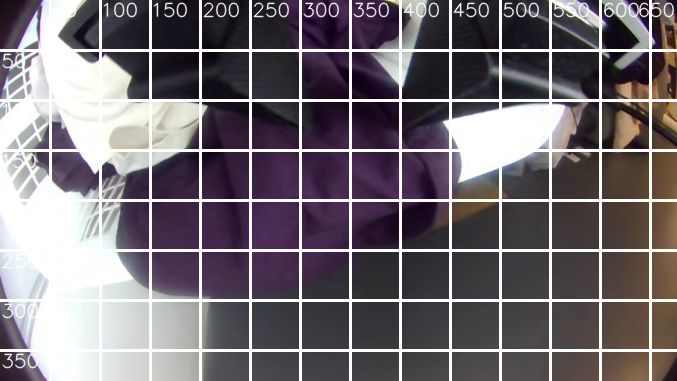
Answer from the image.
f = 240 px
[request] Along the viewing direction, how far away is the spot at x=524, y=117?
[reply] 13.8 centimetres
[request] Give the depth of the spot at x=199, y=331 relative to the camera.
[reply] 55.0 centimetres
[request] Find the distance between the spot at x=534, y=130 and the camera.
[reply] 13.9 centimetres
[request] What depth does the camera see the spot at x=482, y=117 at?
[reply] 14.2 centimetres
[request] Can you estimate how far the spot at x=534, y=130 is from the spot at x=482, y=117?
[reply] 4.6 centimetres
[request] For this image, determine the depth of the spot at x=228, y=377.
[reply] 42.6 centimetres
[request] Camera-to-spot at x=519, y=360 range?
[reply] 32.8 centimetres
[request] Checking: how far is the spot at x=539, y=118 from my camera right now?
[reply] 13.5 centimetres
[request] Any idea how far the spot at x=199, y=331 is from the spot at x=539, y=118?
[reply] 91.3 centimetres
